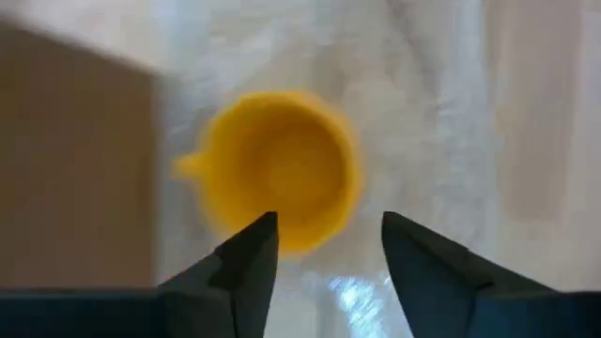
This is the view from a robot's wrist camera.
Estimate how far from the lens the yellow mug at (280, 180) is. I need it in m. About 0.268m
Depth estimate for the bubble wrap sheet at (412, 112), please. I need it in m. About 0.264m
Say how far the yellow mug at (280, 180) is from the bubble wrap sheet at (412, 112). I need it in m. About 0.130m
